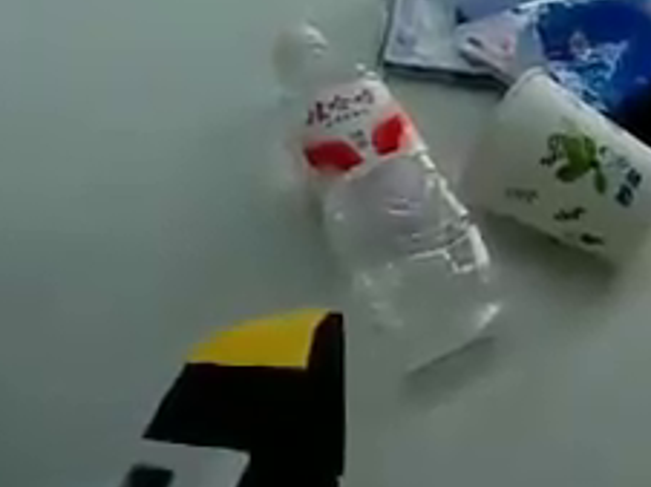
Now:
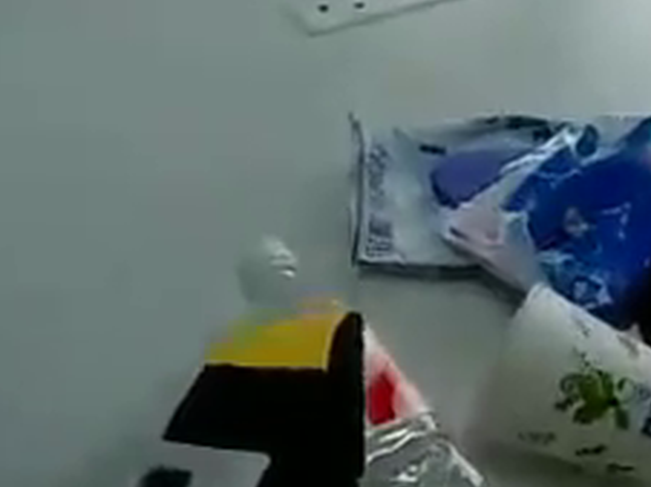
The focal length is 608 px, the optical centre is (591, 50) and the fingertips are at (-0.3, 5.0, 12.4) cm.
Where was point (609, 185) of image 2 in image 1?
[613, 22]
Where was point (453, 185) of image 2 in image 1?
[474, 13]
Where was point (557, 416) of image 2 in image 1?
[541, 171]
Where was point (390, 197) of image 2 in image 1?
[418, 17]
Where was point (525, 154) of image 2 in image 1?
out of view
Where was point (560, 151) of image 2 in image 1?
out of view
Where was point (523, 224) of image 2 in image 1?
[533, 31]
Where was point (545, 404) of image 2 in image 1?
[532, 162]
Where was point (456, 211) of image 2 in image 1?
[474, 25]
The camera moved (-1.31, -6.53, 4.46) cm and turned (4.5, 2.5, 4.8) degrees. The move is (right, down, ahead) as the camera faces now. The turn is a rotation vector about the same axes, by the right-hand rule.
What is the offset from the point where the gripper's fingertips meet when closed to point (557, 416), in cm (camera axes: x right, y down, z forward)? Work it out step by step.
Match in image 1: (541, 171)
Lens distortion: too large to triangulate
Depth ≈ 19.8 cm
Right of the camera ≈ -1.3 cm
Down from the camera ≈ 13.7 cm
From the fingertips = (right, down, depth) - fingertips = (-1.3, 13.7, 19.8) - (-0.3, 5.0, 12.4) = (-1.0, 8.7, 7.4) cm
Would the fingertips close on that exact spot? no
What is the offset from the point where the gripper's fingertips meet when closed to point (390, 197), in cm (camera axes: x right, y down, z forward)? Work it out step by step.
Match in image 1: (418, 17)
Lens distortion: too large to triangulate
Depth ≈ 32.6 cm
Right of the camera ≈ -11.5 cm
Down from the camera ≈ 8.4 cm
From the fingertips = (right, down, depth) - fingertips = (-11.5, 8.4, 32.6) - (-0.3, 5.0, 12.4) = (-11.2, 3.4, 20.2) cm
Would the fingertips close on that exact spot? no
